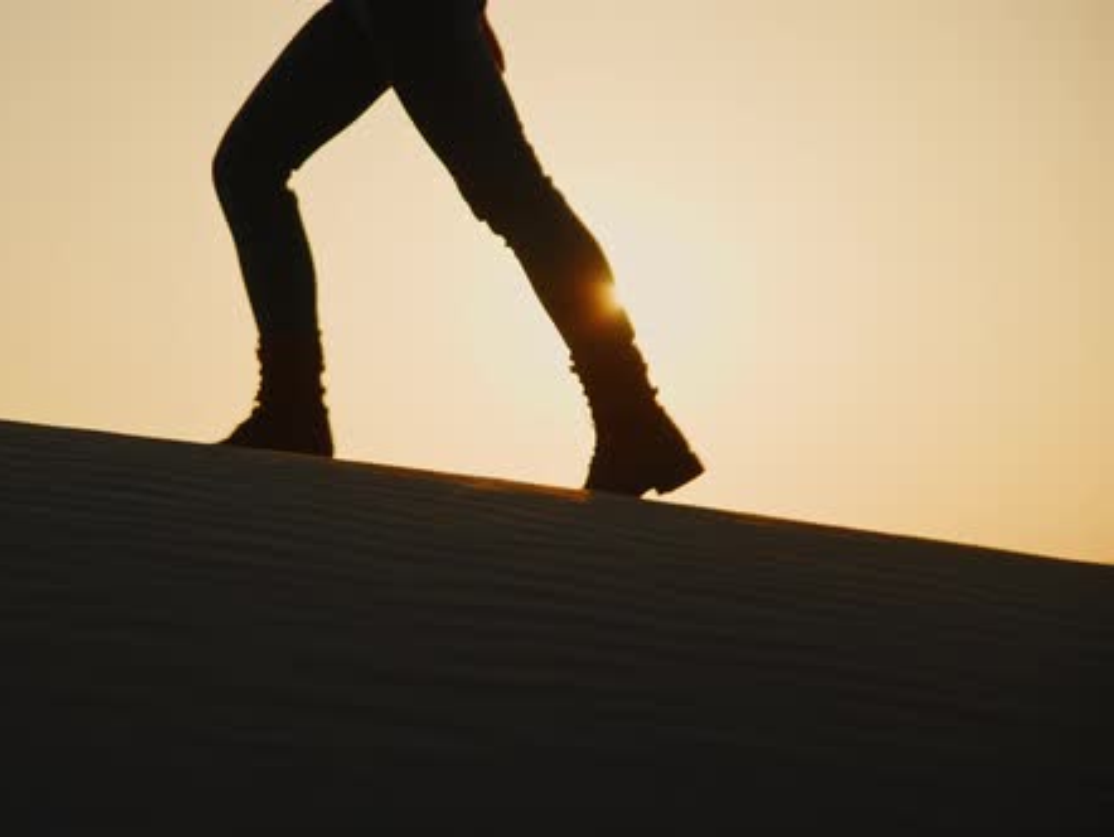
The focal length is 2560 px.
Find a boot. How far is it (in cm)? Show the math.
Pixel: (631, 424)
Edge pixels: (598, 346), (661, 492)
Apparent span = √((661 − 598)² + (492 − 346)²) = 159 px
Actual span ≈ 25.0 cm
Distance from the camera = focal length × actual span ÷ apparent span = 2560 × 25.0 ÷ 159 = 402.5 cm
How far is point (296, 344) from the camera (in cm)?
435.6
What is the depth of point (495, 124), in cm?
391.8
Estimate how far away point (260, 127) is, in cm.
431.7
